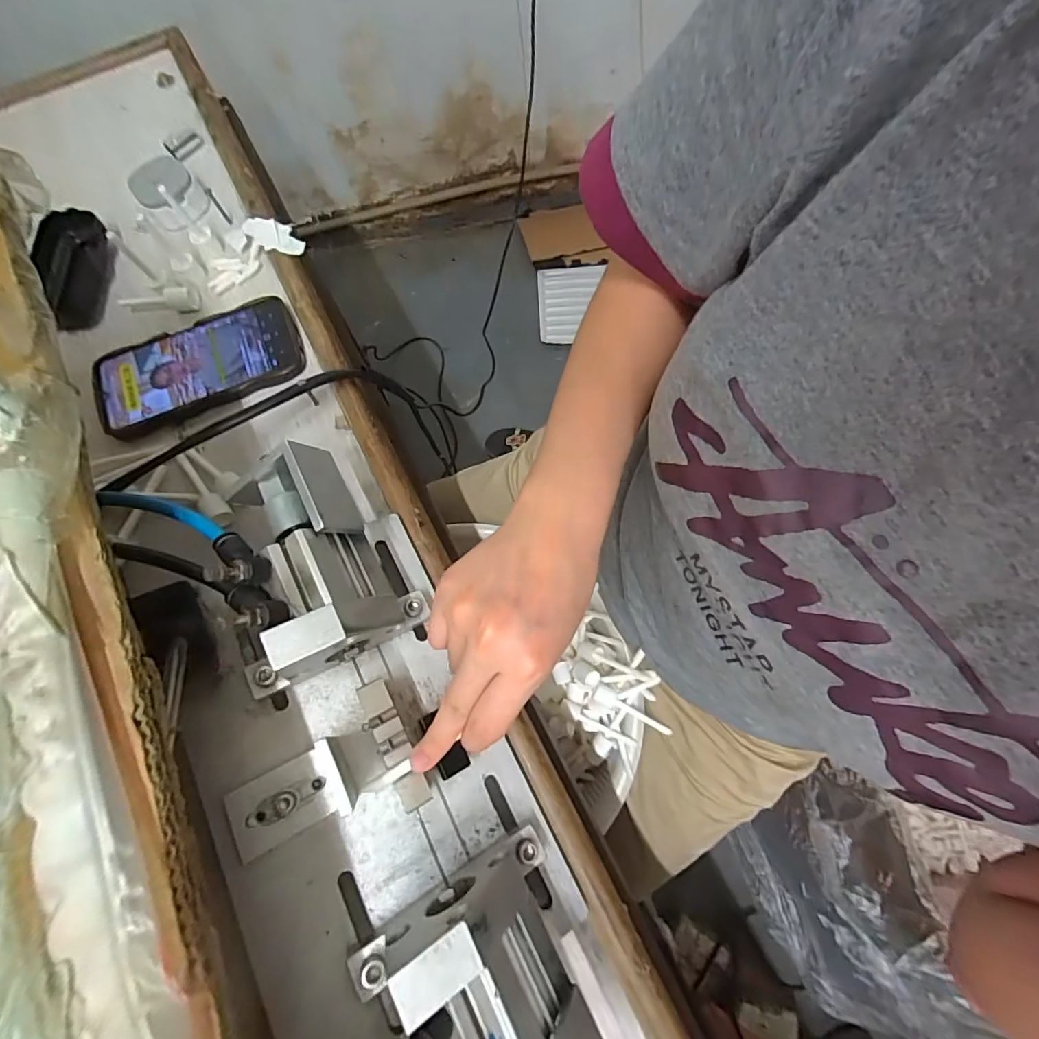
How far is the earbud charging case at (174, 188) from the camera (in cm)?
43.4
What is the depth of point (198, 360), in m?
0.39
